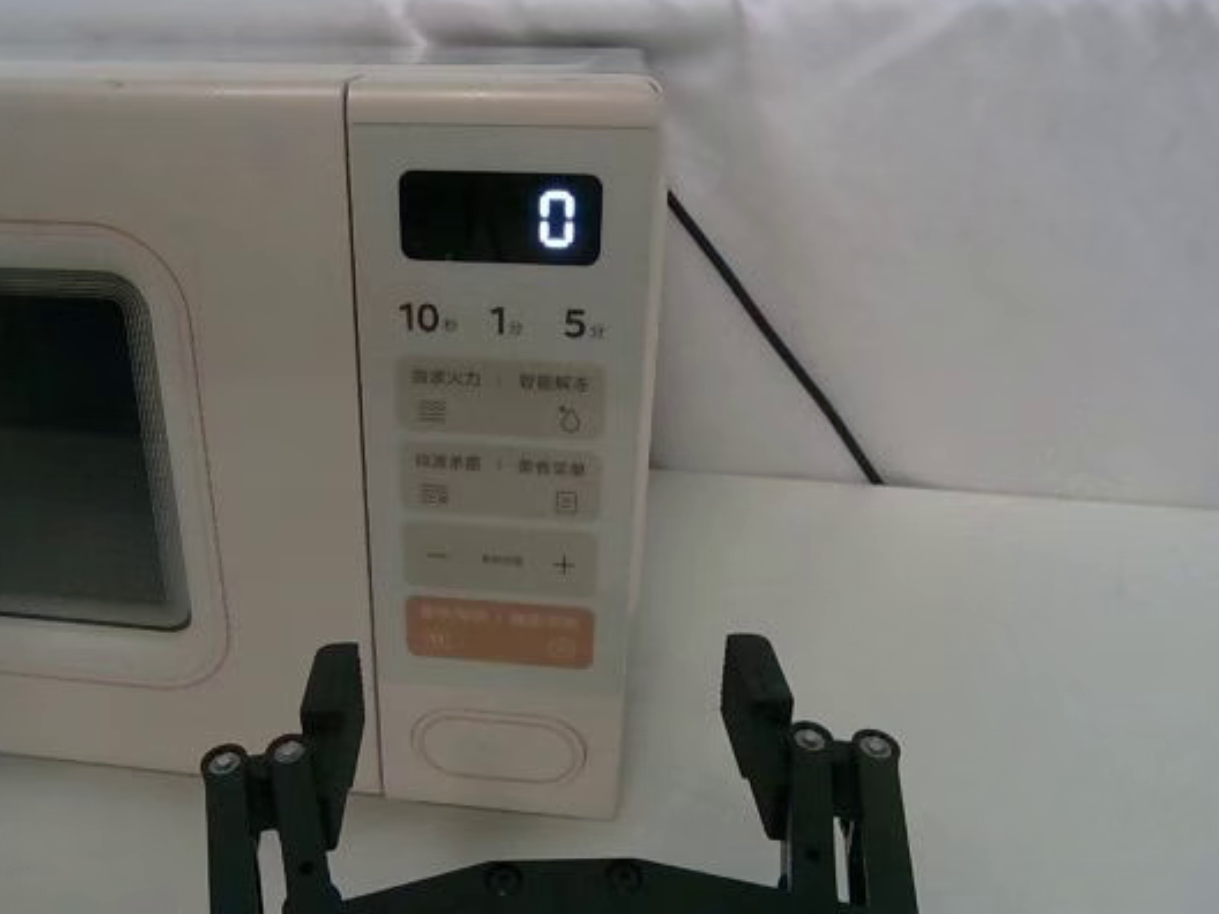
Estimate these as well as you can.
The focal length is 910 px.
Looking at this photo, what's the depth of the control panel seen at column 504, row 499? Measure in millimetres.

Around 259 millimetres

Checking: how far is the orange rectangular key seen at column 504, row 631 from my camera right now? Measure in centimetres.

Around 27.6 centimetres

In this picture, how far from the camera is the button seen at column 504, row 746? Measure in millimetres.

Around 292 millimetres

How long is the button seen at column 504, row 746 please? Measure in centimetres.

Around 5.6 centimetres

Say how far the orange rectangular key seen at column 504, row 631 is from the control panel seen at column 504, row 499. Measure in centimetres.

Around 4.5 centimetres

